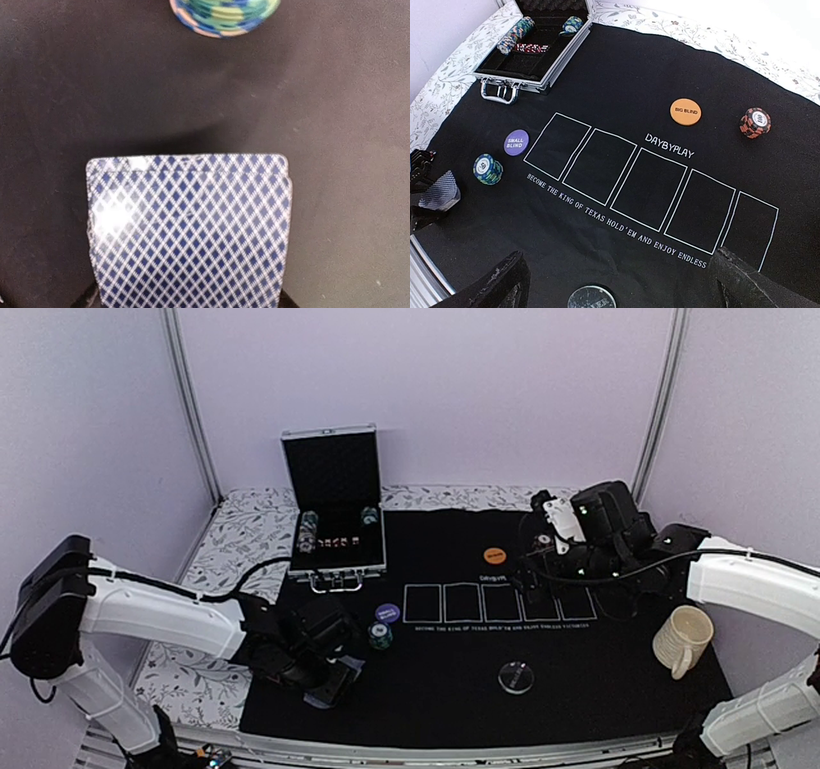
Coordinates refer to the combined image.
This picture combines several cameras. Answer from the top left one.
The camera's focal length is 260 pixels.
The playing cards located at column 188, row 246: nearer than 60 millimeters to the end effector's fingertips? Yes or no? Yes.
